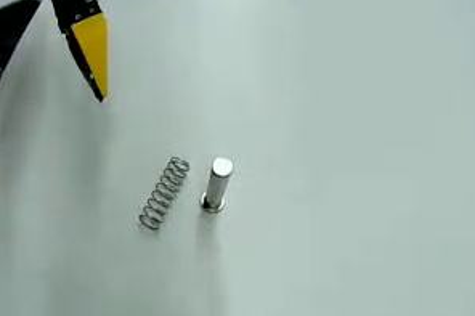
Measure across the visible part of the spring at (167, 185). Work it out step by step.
Physical size ≈ 5.4 cm
Edges: (146, 226), (182, 159)
Apparent size = √((182 − 146)² + (226 − 159)²) = 76 px
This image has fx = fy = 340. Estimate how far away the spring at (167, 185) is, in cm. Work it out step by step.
Distance from the camera = focal length × physical size ÷ apparent size = 340 × 5.4 ÷ 76 = 24.2 cm
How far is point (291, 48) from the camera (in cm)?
30.6
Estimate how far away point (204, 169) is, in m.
0.246
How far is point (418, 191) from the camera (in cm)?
27.3
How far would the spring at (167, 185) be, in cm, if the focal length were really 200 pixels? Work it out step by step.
Distance from the camera = focal length × physical size ÷ apparent size = 200 × 5.4 ÷ 76 = 14.2 cm
